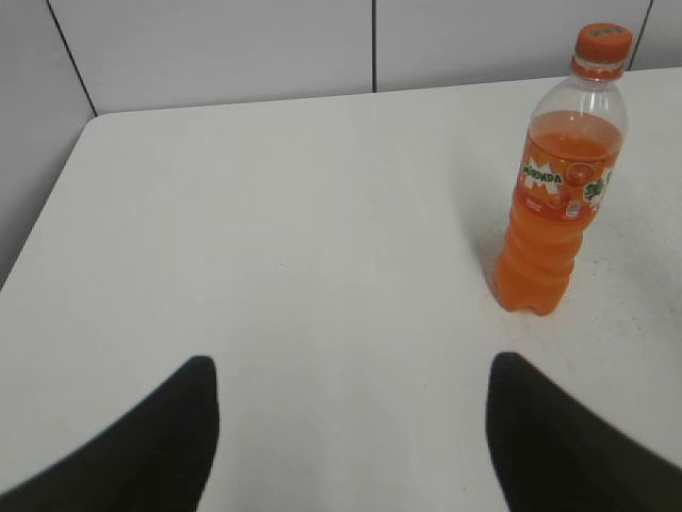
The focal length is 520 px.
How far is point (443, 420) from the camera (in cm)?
38.0
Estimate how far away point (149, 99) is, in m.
0.75
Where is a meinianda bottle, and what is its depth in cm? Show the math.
Position in the image: (556, 203)
Endpoints: (517, 310), (612, 24)
Size in pixels = √((612 - 517)² + (310 - 24)²) = 301 px
Physical size ≈ 22.8 cm
Distance = focal length · physical size / size in pixels = 520 · 22.8 / 301 = 39.4 cm
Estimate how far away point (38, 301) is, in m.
0.49
